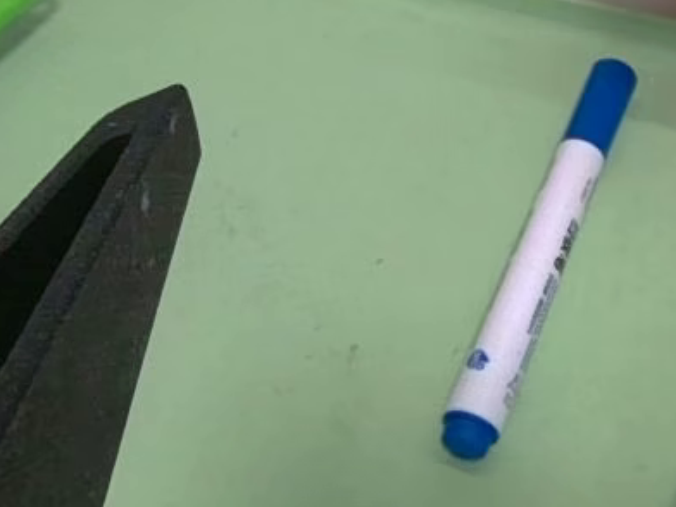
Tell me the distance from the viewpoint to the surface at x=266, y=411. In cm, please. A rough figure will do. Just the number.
33
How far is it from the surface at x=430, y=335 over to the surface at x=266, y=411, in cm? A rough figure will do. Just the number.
5
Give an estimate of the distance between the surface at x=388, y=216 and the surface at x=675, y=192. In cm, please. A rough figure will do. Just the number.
9
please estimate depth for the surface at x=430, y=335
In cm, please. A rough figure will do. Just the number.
34
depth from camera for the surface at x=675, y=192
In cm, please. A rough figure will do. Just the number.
35
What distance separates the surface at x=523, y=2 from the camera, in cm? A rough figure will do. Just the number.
40
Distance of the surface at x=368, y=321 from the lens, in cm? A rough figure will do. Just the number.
34
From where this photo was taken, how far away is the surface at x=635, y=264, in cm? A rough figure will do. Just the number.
34
